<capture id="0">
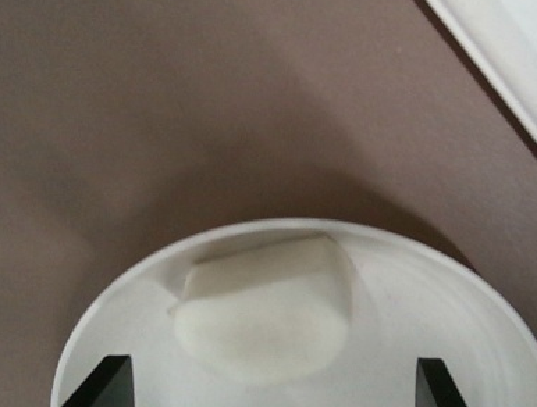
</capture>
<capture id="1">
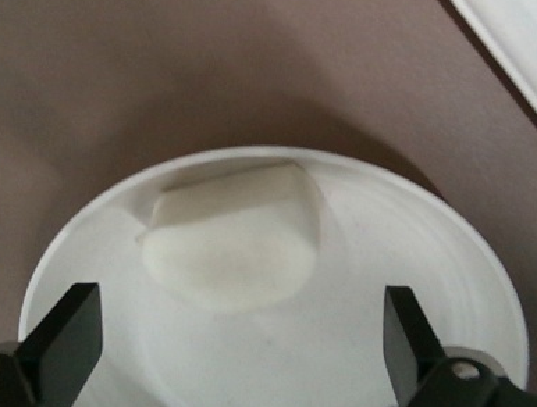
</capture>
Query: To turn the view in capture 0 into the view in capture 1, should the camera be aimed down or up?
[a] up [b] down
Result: b
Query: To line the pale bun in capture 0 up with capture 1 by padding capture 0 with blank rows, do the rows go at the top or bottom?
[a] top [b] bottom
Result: b
